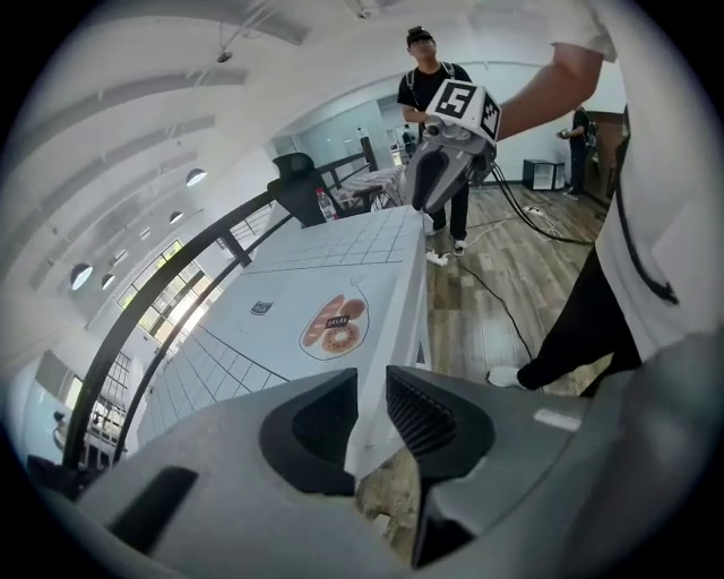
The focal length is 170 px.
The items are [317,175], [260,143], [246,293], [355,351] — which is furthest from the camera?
[260,143]

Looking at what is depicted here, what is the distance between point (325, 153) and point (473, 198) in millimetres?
3763

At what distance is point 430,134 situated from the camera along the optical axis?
0.20 meters

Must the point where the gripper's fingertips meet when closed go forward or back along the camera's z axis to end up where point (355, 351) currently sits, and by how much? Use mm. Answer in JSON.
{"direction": "forward", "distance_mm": 147}

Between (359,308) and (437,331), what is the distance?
2.834 ft

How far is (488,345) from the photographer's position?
2.721 ft

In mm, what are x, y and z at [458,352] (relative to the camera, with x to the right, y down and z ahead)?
(528, 371, 872)

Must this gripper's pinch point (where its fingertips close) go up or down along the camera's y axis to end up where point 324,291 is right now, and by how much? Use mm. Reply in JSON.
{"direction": "up", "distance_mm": 44}

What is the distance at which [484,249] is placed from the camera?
138.4 centimetres

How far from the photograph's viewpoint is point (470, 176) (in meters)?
0.20

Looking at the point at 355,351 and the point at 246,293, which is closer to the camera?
the point at 355,351

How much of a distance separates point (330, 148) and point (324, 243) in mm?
4601

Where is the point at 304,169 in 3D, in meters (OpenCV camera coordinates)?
(-0.431, -0.838, 1.029)

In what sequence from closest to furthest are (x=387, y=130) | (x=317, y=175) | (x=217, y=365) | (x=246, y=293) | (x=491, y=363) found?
(x=217, y=365)
(x=246, y=293)
(x=491, y=363)
(x=317, y=175)
(x=387, y=130)

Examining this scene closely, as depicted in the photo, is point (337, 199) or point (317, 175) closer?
point (317, 175)

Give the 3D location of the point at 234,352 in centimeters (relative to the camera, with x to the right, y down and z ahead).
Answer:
(-31.9, 15.8, 34.2)

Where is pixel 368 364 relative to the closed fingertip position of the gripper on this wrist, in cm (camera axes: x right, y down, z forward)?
(-0.5, 5.9, 12.4)

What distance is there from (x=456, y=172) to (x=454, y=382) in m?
0.25

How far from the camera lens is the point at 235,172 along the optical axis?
301.9 centimetres

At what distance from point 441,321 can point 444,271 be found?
497 millimetres

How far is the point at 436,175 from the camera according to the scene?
245 mm

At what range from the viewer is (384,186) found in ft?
3.81

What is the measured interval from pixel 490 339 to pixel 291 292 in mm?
1052

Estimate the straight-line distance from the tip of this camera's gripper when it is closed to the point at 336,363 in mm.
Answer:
164

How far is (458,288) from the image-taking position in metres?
1.19

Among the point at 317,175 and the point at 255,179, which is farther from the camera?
the point at 255,179

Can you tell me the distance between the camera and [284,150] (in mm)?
3327
